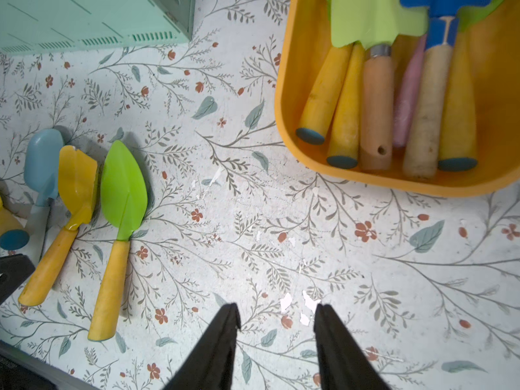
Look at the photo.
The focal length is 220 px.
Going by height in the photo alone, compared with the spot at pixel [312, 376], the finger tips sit higher.
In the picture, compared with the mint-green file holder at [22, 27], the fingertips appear lower.
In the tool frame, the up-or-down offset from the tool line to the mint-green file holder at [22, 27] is 13 cm up.
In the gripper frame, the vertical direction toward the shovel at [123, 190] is down.
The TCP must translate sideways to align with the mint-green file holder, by 31 cm left.
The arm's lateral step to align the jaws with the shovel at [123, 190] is 19 cm left.
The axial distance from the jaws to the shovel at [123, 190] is 17 cm.
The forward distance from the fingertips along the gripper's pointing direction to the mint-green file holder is 25 cm.
